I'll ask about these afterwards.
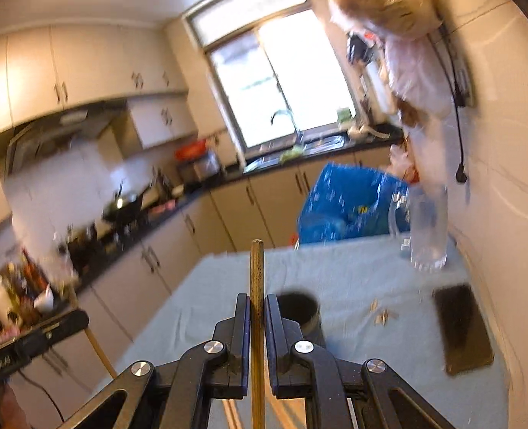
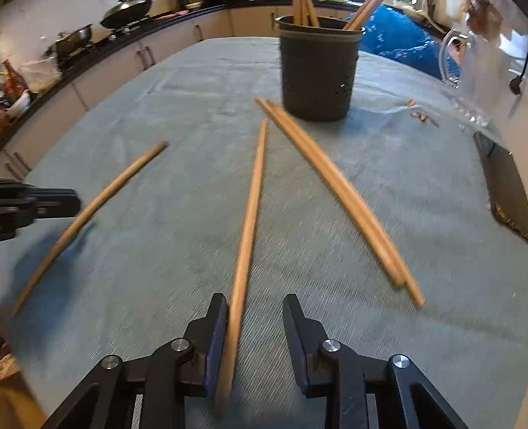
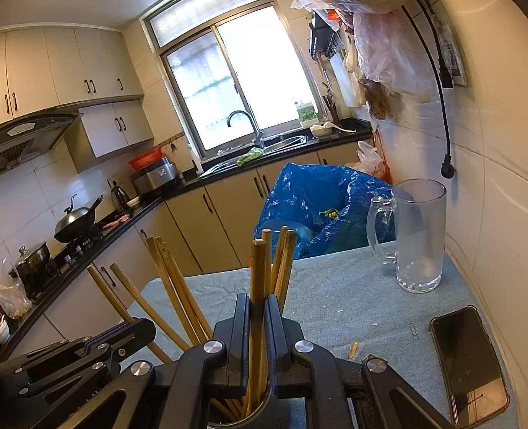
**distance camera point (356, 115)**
about 4.6 ft

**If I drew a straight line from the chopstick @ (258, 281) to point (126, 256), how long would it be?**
about 4.4 ft

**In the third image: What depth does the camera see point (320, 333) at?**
about 1.0 ft

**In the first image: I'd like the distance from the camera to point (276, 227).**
about 5.8 ft

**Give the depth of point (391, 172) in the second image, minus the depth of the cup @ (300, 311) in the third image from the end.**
-0.4 ft

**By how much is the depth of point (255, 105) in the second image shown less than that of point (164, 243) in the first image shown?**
3.6 ft

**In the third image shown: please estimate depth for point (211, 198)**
about 5.1 ft

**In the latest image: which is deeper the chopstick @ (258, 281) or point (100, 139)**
point (100, 139)

